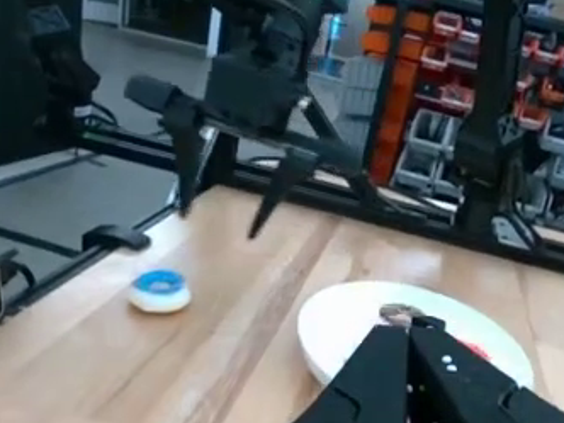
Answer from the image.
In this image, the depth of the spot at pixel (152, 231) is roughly 59.5 centimetres.
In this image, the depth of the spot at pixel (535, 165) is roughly 203.0 centimetres.
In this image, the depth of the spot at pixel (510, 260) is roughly 68.0 centimetres.
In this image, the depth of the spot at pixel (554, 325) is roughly 53.5 centimetres.
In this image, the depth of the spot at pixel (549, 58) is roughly 193.4 centimetres.
